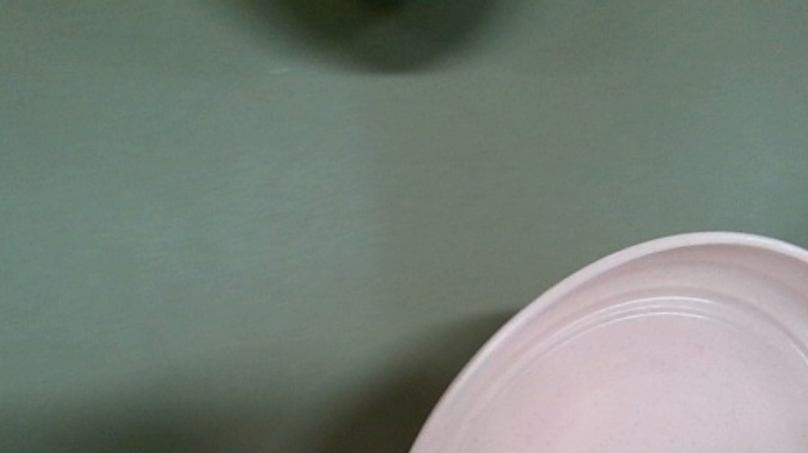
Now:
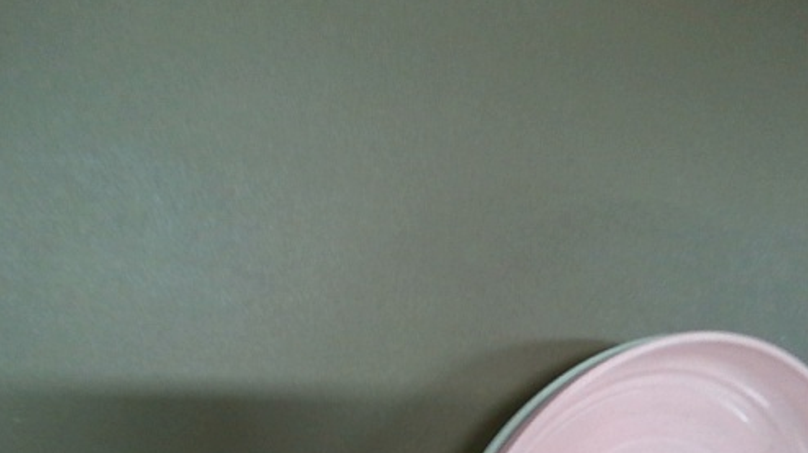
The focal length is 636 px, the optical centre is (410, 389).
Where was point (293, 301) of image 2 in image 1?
[805, 118]
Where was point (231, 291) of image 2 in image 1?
[776, 116]
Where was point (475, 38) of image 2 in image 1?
out of view
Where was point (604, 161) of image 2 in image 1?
out of view
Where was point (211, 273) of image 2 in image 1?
[766, 105]
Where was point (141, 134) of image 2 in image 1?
[727, 17]
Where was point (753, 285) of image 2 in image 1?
out of view
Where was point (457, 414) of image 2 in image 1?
out of view
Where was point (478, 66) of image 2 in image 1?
out of view
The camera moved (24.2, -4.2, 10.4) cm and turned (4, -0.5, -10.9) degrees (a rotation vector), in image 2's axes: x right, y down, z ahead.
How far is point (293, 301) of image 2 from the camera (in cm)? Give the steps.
In image 1: (805, 118)
Lens distortion: small
Without the rotation = (805, 118) rotated by (-4, 0.5, 10.9) degrees = (843, 245)
Parallax in x = 843 - 293 = 550 px
Pixels from centre = 843 - 410 = 433 px
Depth = (focal length × move right - pixels from centre × move ahead) / parallax = (636 × 24.2 - 433 × 10.4) / 550 = (15391.2 - 4503.2) / 550 = 10888 / 550 = 19.8 cm
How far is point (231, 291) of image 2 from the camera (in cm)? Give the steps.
In image 1: (776, 116)
Lens distortion: small
Without the rotation = (776, 116) rotated by (-4, 0.5, 10.9) degrees = (815, 238)
Parallax in x = 815 - 231 = 584 px
Pixels from centre = 815 - 410 = 405 px
Depth = (focal length × move right - pixels from centre × move ahead) / parallax = (636 × 24.2 - 405 × 10.4) / 584 = (15391.2 - 4212) / 584 = 11179.2 / 584 = 19.1 cm
